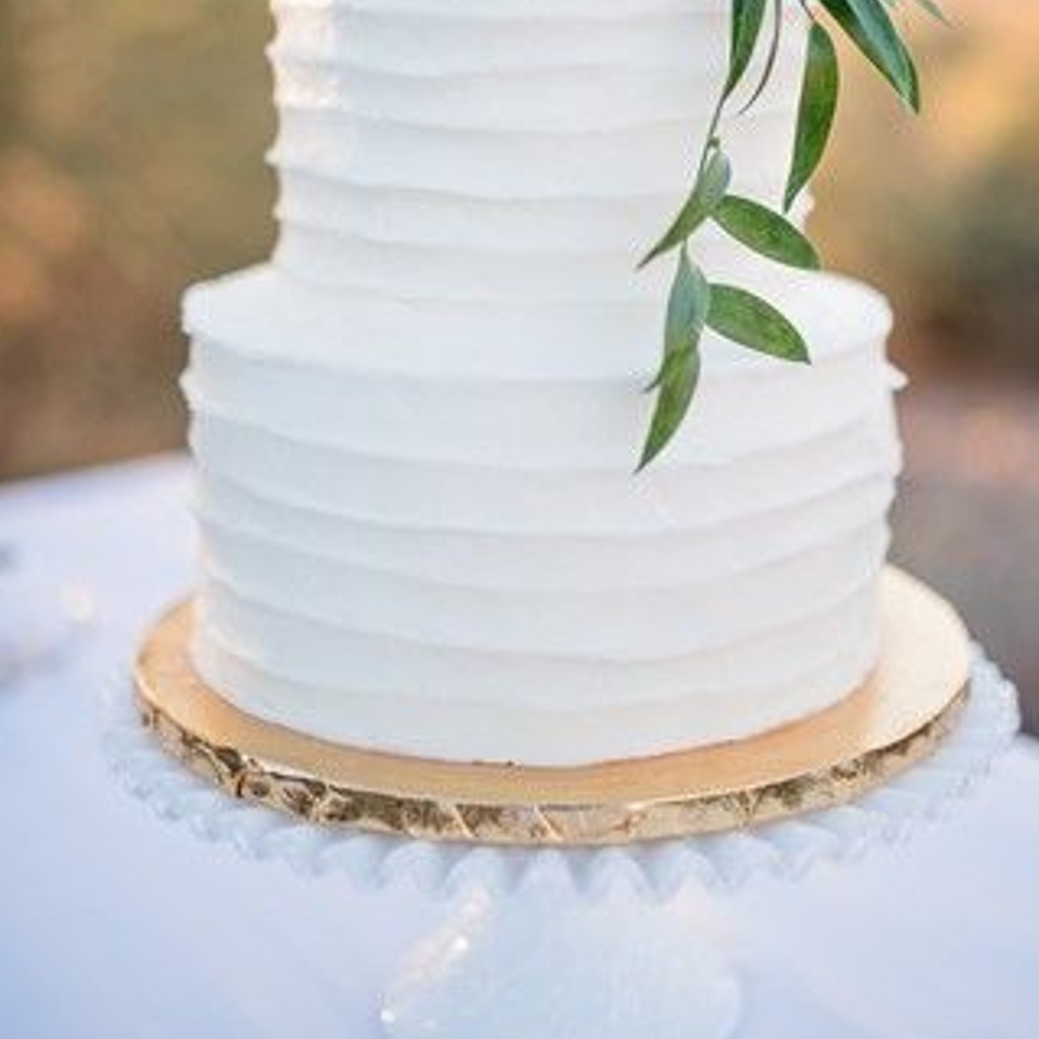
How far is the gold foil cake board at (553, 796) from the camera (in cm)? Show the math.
Endpoints: (142, 723), (969, 691)
Real size ≈ 24.3 cm
Size in pixels = √((969 - 142)² + (723 - 691)²) = 828 px
Focal length ≈ 2220 px
Distance from the camera = focal length × real size / size in pixels = 2220 × 24.3 / 828 = 65.2 cm
